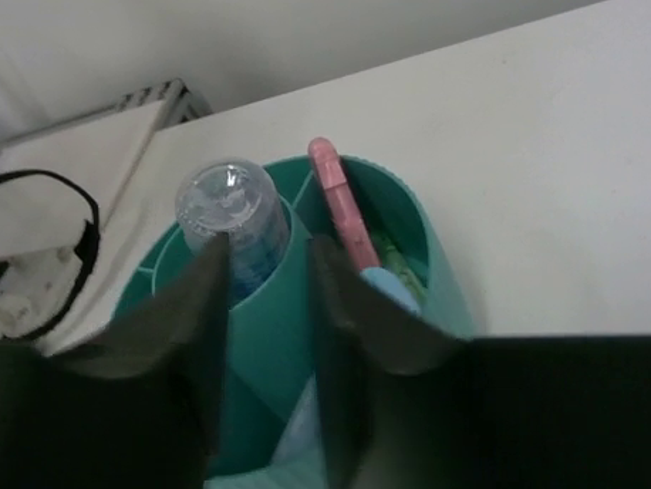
Query: Robot, is the pink pen under 70 millimetres from your finger tips?
1: No
2: Yes
Result: 1
Query: What's the distance from the claw tips to the round teal holder at (270, 360)?
1: 56 millimetres
2: 16 millimetres
3: 30 millimetres
Result: 1
